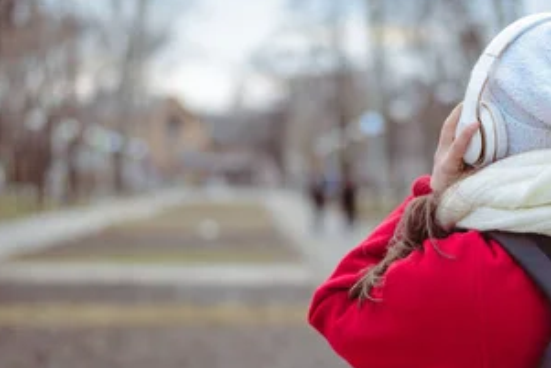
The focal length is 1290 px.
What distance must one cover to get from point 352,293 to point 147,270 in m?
20.1

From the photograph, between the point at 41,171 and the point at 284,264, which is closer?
the point at 284,264

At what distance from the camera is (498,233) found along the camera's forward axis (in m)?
1.98

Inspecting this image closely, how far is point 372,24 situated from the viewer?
49186mm

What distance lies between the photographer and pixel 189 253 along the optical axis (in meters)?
26.7

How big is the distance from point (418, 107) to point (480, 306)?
2085 inches

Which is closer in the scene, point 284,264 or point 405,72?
point 284,264

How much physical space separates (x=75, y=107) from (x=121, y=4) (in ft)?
20.8

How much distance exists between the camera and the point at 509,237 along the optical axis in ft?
6.44

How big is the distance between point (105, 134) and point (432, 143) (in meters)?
34.7

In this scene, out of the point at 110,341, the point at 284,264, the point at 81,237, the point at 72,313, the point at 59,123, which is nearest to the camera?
the point at 110,341

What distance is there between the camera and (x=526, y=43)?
2.04 m

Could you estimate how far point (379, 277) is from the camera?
6.55ft

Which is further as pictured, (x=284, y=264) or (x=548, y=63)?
(x=284, y=264)

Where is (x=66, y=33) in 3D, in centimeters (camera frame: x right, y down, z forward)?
(-940, -676, 5916)

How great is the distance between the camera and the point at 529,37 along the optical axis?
6.73 ft

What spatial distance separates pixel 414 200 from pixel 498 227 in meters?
0.20

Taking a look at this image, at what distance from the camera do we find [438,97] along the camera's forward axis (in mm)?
44760

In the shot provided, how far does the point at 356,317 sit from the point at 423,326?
0.39ft

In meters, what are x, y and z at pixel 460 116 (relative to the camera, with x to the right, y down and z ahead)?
(0.30, -0.11, 2.10)

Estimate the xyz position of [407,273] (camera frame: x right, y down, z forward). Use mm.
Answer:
(199, 136, 1944)

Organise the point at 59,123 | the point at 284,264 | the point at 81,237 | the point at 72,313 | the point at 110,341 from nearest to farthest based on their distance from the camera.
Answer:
the point at 110,341 < the point at 72,313 < the point at 284,264 < the point at 81,237 < the point at 59,123

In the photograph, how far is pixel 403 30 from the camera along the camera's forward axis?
153 feet
